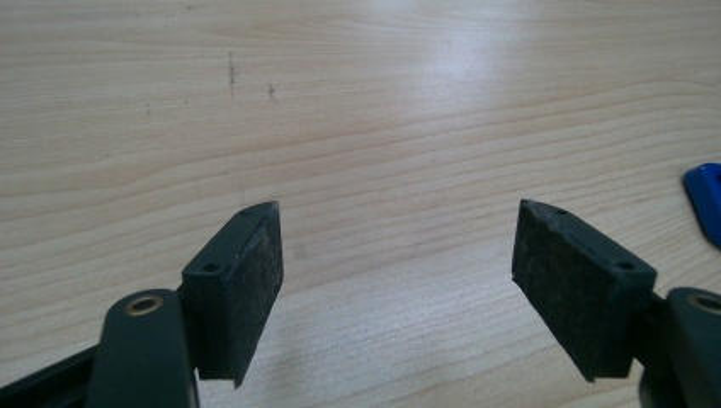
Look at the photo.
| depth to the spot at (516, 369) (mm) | 135 |
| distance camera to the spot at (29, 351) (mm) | 125 |
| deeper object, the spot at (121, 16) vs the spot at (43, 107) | spot at (121, 16) |
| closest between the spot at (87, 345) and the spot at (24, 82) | spot at (87, 345) |
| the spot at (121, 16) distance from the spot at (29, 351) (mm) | 205 |
